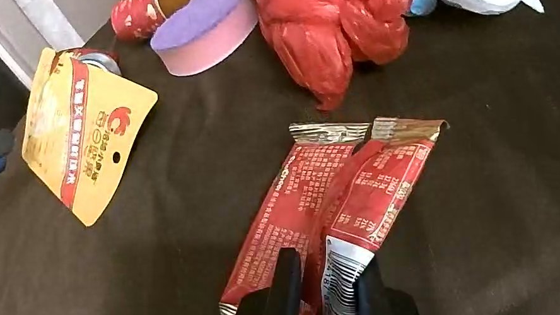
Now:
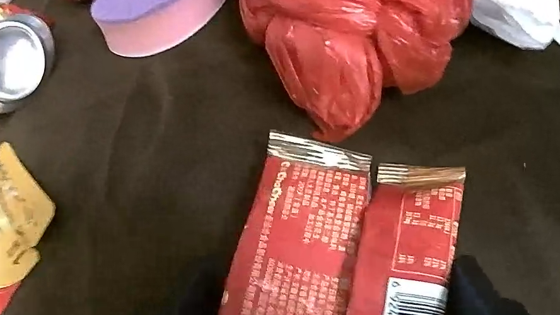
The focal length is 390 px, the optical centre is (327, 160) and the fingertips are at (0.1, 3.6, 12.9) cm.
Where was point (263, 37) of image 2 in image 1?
[273, 42]
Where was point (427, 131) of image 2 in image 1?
[405, 95]
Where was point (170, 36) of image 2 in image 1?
[215, 56]
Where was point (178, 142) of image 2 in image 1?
[220, 133]
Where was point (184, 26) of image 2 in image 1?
[225, 46]
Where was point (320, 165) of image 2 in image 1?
[325, 143]
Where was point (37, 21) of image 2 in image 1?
[105, 58]
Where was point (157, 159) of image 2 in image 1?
[204, 147]
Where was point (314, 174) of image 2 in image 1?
[314, 152]
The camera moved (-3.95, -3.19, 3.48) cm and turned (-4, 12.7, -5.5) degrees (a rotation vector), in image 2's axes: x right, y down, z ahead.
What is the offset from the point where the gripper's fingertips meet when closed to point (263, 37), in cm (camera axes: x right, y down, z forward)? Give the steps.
In image 1: (273, 42)
Lens distortion: small
Without the rotation = (273, 42) rotated by (4, -12.7, 5.5) degrees = (192, -5)
Shift in x = 192 - 263 = -71 px
Pixels from centre = 192 - 327 = -135 px
Depth = (focal length * move right - pixels from centre * move ahead) / shift = (390 * (-3.95) - (-135) * 3.48) / (-71) = (-1540.5 - (-469.8)) / (-71) = -1070.7 / (-71) = 15.1 cm
Right of the camera ~ -2.6 cm
Down from the camera ~ -5.0 cm
Offset = (right, down, depth) - fingertips = (-2.6, -5.0, 15.1) - (0.1, 3.6, 12.9) = (-2.7, -8.6, 2.2) cm
Would the fingertips close on that exact spot? no
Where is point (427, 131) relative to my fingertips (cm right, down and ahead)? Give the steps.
In image 1: (405, 95)
Lens distortion: small
Without the rotation = (405, 95) rotated by (4, -12.7, 5.5) degrees = (325, 72)
Shift in x = 325 - 427 = -102 px
Pixels from centre = 325 - 327 = -2 px
Depth = (focal length * move right - pixels from centre * move ahead) / shift = (390 * (-3.95) - (-2) * 3.48) / (-102) = (-1540.5 - (-6.96)) / (-102) = -1533.54 / (-102) = 15.0 cm
Right of the camera = (x - centre x) * depth / focal length = (427 - 327) * 15.0 / 390 = 3.8 cm
Down from the camera = (y - centre y) * depth / focal length = (131 - 160) * 15.0 / 390 = -1.1 cm
Offset = (right, down, depth) - fingertips = (3.8, -1.1, 15.0) - (0.1, 3.6, 12.9) = (3.7, -4.7, 2.1) cm
Would the fingertips close on that exact spot? no
